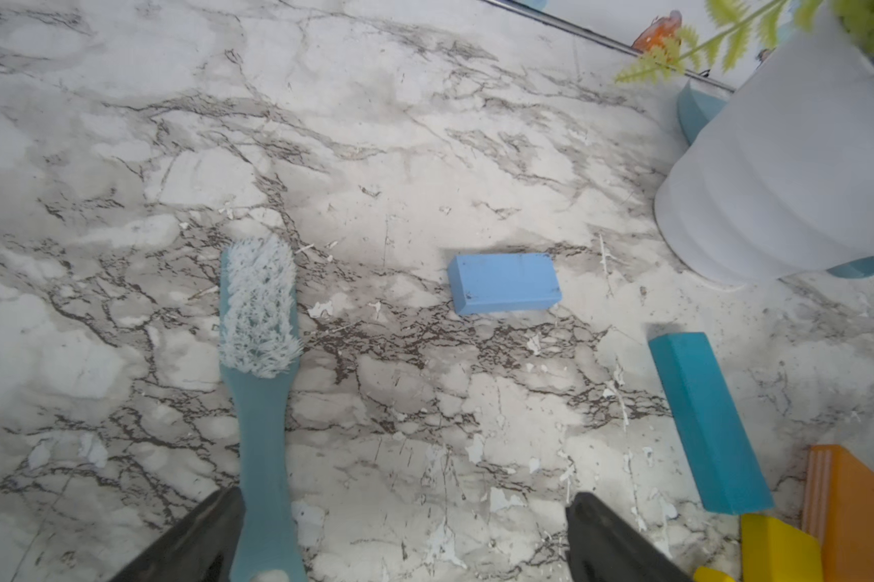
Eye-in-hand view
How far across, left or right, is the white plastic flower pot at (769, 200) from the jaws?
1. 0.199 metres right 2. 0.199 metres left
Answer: 1
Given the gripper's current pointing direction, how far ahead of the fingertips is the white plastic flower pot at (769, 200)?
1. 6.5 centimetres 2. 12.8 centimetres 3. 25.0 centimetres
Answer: 2
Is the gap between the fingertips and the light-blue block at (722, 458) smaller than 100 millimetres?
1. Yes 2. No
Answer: 2
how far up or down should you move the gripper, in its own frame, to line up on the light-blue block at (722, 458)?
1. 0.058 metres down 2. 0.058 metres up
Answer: 1
